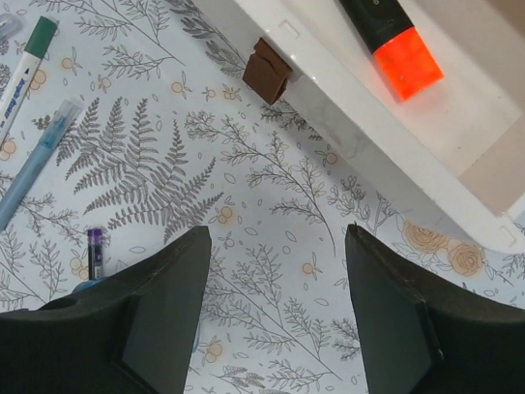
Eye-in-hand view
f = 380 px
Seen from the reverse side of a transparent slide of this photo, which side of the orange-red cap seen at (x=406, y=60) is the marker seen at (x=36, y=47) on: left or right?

right

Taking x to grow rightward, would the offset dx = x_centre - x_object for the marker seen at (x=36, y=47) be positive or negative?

positive

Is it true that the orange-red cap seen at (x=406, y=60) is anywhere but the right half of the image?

no

